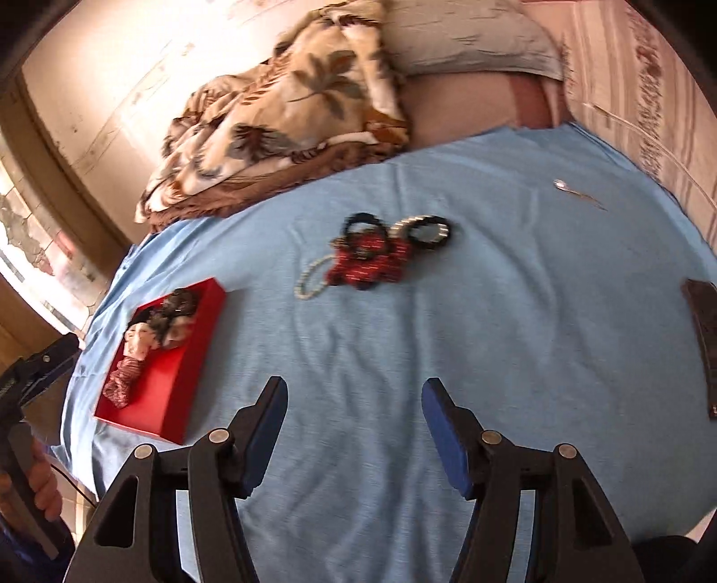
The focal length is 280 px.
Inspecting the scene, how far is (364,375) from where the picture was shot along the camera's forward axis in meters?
0.231

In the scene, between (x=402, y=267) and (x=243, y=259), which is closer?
(x=402, y=267)

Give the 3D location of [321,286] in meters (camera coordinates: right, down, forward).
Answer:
(-0.037, -0.027, 0.316)

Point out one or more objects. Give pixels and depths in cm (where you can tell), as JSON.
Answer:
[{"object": "red patterned scrunchie", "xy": [369, 265], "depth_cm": 27.1}, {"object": "small metal pin", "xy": [578, 192]}, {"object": "blue sheet", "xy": [515, 337], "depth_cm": 20.0}, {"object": "pillow", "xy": [466, 40]}, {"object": "pearl bracelet", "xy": [309, 280]}]

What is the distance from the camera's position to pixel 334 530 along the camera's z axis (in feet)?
0.503

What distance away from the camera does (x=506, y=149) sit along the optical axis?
0.368 metres

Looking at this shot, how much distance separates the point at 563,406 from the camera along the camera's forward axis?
0.492ft

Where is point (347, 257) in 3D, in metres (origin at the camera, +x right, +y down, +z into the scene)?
(-0.007, -0.056, 0.292)

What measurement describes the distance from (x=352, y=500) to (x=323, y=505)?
0.024 meters

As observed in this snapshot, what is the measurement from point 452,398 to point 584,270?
7.47 inches

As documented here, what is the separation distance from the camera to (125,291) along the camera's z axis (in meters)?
0.593

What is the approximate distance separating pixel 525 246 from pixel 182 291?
442mm

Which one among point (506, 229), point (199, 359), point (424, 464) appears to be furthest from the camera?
point (199, 359)

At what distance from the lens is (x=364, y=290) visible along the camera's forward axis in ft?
0.958

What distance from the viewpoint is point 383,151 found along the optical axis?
0.476 metres

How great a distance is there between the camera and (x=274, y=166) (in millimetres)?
499

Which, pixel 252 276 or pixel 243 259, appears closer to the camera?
pixel 252 276

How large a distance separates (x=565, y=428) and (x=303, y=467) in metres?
0.204
